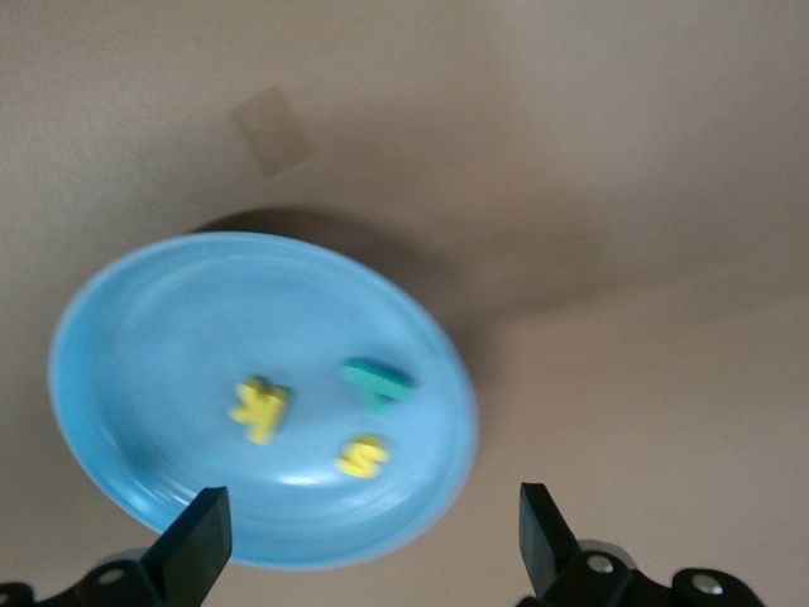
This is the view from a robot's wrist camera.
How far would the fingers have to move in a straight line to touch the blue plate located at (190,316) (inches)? 4.9 in away.
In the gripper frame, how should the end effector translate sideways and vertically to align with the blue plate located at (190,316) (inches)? Move 3.6 in left and 2.1 in up.
